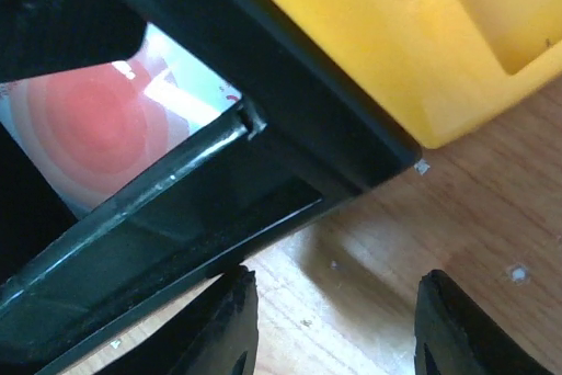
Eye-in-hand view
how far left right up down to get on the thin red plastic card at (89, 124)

0.069 m to the left / 0.022 m up

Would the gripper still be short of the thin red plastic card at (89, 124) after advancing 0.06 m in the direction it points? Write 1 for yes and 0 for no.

0

